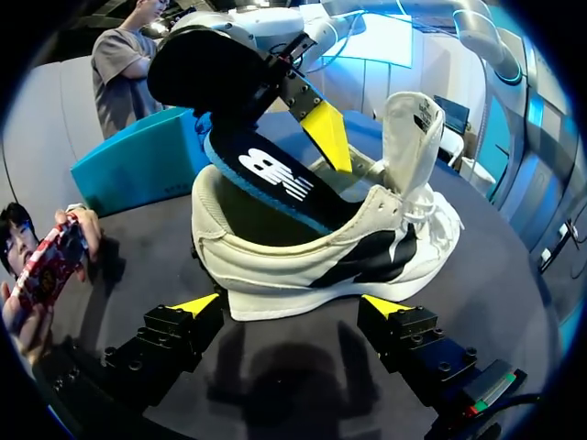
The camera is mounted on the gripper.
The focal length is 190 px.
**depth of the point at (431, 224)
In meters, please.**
approximately 0.145 meters

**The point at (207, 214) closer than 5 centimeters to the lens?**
no

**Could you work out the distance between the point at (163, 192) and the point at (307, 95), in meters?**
approximately 0.309 meters

